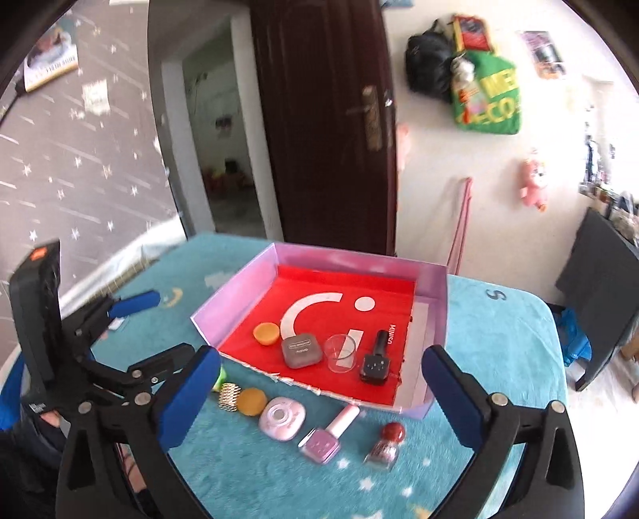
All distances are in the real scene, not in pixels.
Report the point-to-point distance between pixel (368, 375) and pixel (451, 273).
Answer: 1.26 meters
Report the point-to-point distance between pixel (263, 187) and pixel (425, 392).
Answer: 1.62 meters
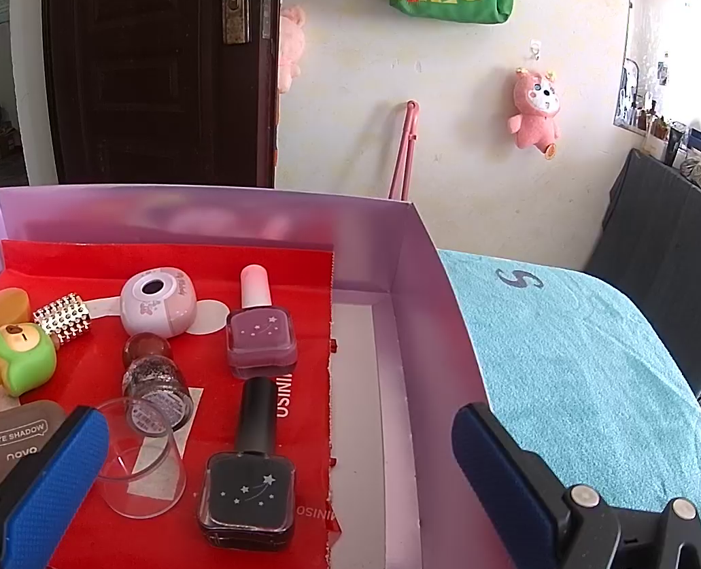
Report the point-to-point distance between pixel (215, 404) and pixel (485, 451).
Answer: 0.14 meters
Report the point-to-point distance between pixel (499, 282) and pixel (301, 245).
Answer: 0.16 meters
